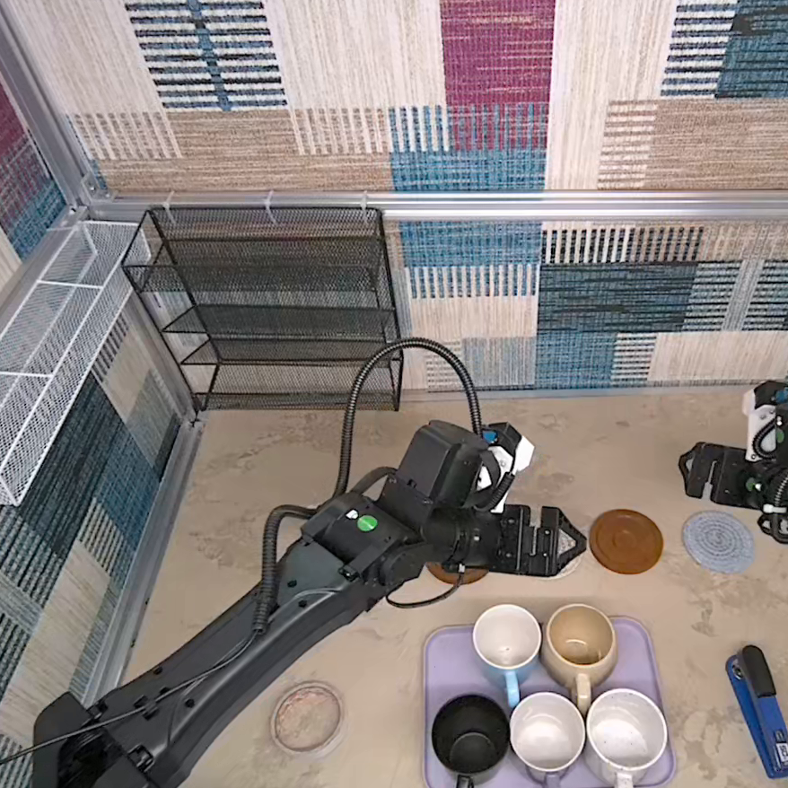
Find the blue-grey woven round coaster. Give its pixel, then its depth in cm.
(718, 540), 102.6 cm
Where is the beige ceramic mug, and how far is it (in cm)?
(579, 646), 91.4 cm
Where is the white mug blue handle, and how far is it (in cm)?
(504, 637), 88.8 cm
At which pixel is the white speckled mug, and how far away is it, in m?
(626, 727), 0.844 m
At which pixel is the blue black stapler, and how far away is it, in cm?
(757, 696), 84.2 cm
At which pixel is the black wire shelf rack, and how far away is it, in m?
(292, 313), 1.133 m
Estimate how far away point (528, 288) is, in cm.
110.6
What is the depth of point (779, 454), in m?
0.69
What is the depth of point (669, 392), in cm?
124.3
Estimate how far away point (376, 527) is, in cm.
52.8
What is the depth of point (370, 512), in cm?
54.0
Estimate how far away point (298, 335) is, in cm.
116.3
